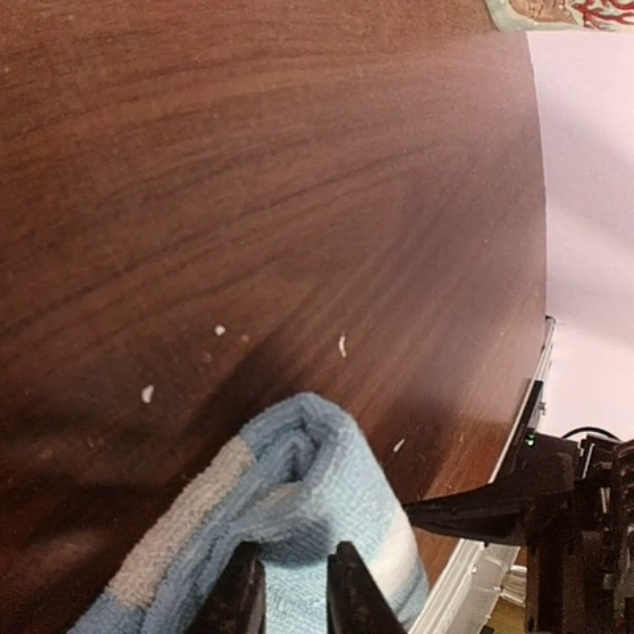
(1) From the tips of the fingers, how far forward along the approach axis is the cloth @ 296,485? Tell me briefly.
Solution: The remaining forward travel before the fingers are even with the cloth @ 296,485 is 0.011m.
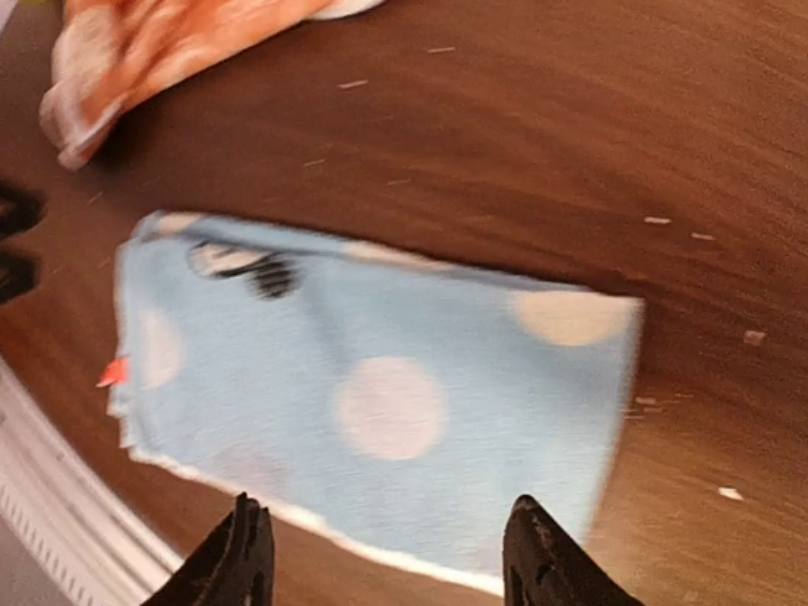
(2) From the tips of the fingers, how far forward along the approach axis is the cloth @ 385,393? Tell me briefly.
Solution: The remaining forward travel before the fingers are even with the cloth @ 385,393 is 0.106m.
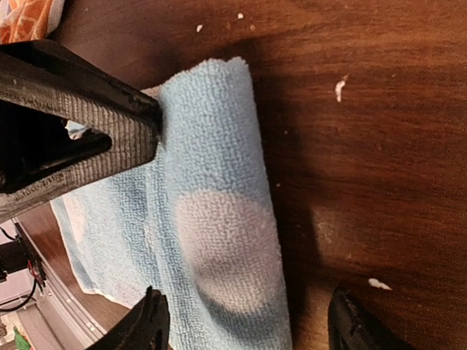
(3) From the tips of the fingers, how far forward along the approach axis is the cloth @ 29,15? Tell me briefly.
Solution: The remaining forward travel before the fingers are even with the cloth @ 29,15 is 0.207m.
